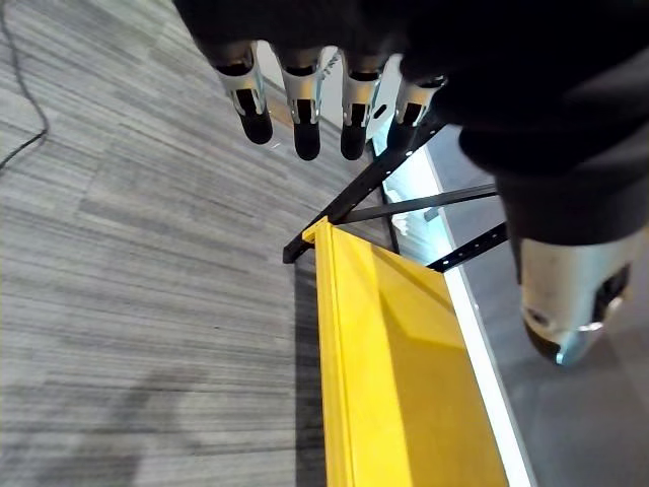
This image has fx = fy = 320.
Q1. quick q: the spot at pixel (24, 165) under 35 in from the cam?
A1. Yes

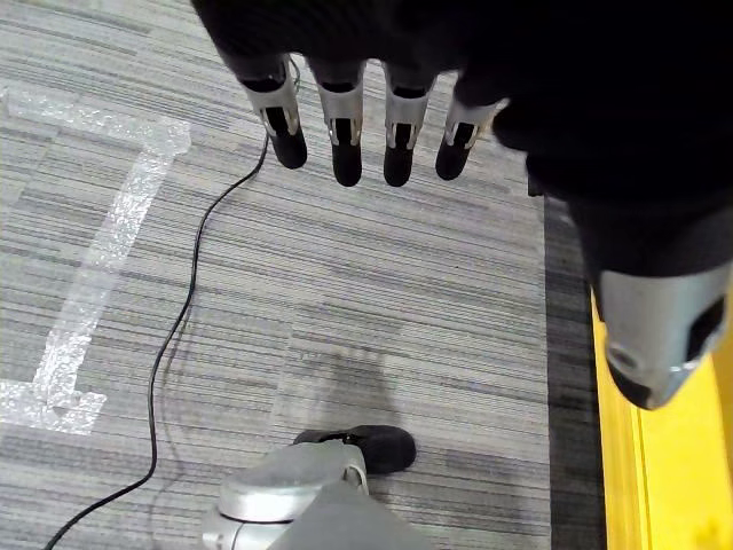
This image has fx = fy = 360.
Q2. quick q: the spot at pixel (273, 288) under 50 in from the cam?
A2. Yes

